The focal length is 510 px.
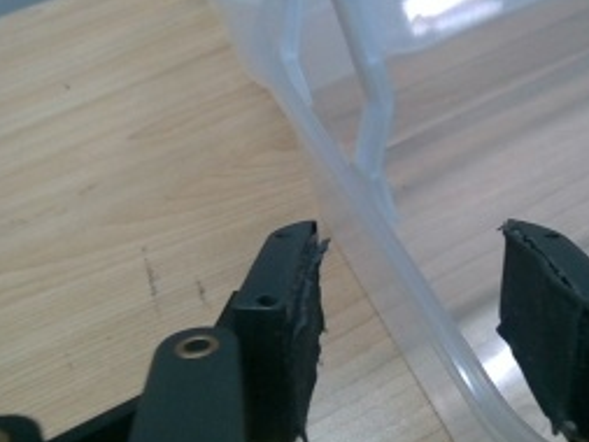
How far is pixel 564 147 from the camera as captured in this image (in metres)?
0.243

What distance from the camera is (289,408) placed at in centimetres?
7.7

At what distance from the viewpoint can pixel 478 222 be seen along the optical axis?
0.230m

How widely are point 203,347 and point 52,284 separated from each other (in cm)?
21.6

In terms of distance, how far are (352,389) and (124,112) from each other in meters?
0.220

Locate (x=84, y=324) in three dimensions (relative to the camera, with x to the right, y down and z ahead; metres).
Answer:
(-0.095, 0.048, 0.245)

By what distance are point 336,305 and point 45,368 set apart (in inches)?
5.18

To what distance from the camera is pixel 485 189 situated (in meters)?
0.240

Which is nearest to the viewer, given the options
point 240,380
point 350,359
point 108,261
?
point 240,380

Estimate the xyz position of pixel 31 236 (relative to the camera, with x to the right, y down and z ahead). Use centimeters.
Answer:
(-13.5, 0.8, 28.2)

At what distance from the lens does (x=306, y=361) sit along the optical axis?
0.277ft

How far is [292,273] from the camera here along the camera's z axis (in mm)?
86

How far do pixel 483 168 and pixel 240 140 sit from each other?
133 millimetres

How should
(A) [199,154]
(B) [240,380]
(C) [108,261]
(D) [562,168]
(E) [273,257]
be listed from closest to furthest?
1. (B) [240,380]
2. (E) [273,257]
3. (D) [562,168]
4. (C) [108,261]
5. (A) [199,154]

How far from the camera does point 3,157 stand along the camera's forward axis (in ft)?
1.053

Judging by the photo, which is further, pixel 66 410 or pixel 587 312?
pixel 66 410

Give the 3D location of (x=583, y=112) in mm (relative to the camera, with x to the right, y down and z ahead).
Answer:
(155, -58, 254)

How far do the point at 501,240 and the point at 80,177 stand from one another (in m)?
0.229

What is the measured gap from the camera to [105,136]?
315mm

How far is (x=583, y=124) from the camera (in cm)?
24.9

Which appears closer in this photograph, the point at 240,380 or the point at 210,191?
the point at 240,380

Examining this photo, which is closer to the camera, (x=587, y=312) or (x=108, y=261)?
(x=587, y=312)

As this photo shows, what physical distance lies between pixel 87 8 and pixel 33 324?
255mm
